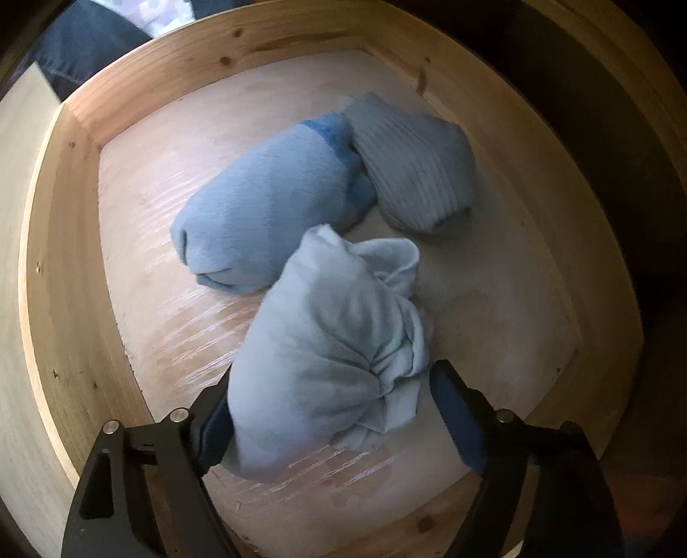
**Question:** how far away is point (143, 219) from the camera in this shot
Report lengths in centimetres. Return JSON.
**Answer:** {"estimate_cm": 14.9}

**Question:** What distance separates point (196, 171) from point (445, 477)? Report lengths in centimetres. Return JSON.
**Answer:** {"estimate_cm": 27.8}

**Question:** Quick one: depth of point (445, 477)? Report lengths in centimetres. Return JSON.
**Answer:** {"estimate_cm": 13.2}

